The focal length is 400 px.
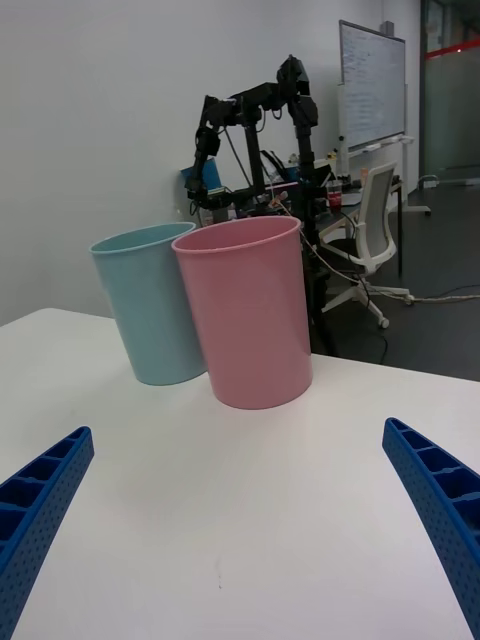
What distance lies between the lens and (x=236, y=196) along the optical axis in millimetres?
1349

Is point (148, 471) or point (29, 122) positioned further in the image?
point (29, 122)

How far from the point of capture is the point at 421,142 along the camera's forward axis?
613.3cm

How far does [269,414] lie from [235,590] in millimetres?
221

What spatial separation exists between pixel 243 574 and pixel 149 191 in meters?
1.952

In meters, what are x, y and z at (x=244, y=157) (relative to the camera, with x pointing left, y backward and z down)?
(-0.056, -2.573, -1.089)

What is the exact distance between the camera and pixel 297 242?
1.519 feet

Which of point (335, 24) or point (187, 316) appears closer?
point (187, 316)

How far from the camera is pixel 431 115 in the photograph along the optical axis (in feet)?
19.334

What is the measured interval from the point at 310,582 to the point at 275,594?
0.029 metres

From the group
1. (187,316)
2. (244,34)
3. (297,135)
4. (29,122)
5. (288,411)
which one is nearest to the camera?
(288,411)

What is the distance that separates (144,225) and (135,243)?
142.7 centimetres

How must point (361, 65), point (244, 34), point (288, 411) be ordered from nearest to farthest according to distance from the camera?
1. point (288, 411)
2. point (244, 34)
3. point (361, 65)

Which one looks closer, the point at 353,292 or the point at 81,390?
the point at 81,390

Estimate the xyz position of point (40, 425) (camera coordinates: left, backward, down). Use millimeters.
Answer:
(288, -573, 151)

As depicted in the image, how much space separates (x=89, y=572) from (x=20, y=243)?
1475 mm

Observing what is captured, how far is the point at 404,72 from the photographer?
413.9 cm

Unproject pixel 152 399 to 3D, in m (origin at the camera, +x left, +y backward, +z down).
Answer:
(0.124, -0.585, 0.114)

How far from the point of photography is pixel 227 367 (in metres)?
0.500

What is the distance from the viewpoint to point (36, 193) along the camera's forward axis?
1.548 m

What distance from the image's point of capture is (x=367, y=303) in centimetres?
245.8

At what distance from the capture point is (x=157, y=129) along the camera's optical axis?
1999mm

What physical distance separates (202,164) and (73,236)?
2.699 ft
